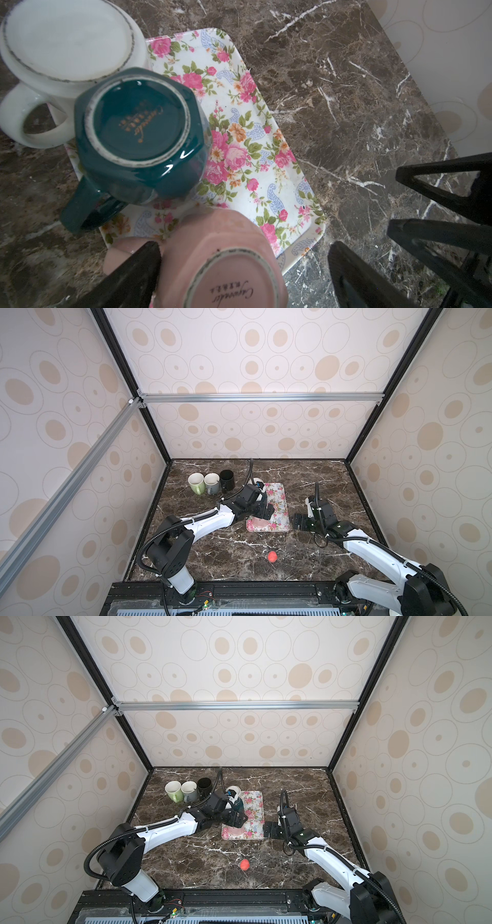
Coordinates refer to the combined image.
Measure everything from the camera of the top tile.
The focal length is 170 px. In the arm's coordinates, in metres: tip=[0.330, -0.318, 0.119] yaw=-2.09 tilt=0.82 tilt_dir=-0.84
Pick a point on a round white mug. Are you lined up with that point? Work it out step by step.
Round white mug: pixel (66, 40)
Where the gripper would land if lowered vertically: (211, 232)
Offset right in the picture ≈ -0.115 m
Offset up in the picture ≈ 0.122 m
Picture right, in the arm's axes = (cos(yaw), sin(yaw)) = (cos(-2.09), sin(-2.09)) = (-0.496, -0.868)
Picture up, in the arm's axes = (-sin(yaw), cos(yaw)) = (0.868, -0.496)
Move = offset right * picture right + offset up * picture up = -0.115 * (-0.496, -0.868) + 0.122 * (0.868, -0.496) = (0.163, 0.039) m
Target = tip + move = (0.330, -0.318) + (0.163, 0.039) = (0.493, -0.279) m
Distance to move = sqrt(0.163^2 + 0.039^2) = 0.168 m
Lined up (within 0.02 m)? 0.168 >= 0.02, so no
